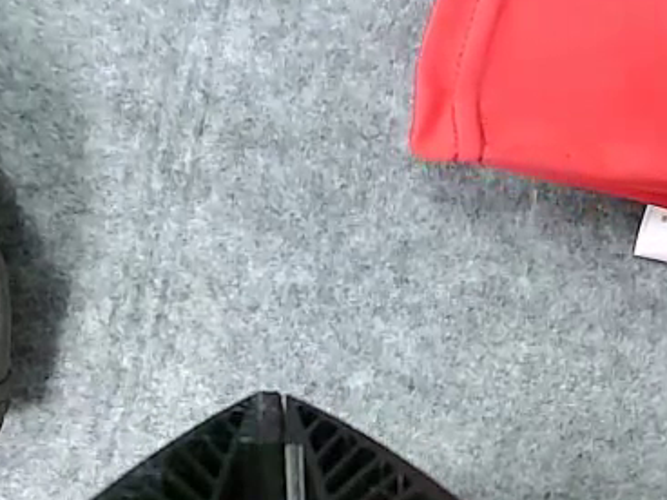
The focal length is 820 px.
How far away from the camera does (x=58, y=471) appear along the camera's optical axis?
9.61 inches

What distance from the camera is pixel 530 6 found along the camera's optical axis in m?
0.21

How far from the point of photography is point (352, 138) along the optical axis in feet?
0.73

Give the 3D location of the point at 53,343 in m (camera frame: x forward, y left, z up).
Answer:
(0.237, 0.082, -0.027)

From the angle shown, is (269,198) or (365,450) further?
(269,198)

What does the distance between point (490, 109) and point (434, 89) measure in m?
0.01

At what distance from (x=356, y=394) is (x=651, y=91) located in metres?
0.11

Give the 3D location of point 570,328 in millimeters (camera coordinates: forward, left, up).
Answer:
(230, -66, -22)

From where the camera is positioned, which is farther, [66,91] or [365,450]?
[66,91]

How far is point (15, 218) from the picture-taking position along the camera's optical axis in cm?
23.2

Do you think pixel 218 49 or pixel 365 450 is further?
pixel 218 49

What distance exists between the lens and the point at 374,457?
117 mm

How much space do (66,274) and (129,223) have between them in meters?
0.02

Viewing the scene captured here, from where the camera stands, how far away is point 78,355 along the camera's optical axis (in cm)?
23.8

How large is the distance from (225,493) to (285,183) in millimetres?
127

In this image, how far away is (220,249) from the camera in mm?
230

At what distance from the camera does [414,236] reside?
22.7 centimetres

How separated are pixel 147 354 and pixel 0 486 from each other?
64 millimetres

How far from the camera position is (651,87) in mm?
206

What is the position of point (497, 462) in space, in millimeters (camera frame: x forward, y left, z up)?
(236, -47, -61)

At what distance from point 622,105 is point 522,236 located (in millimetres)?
42
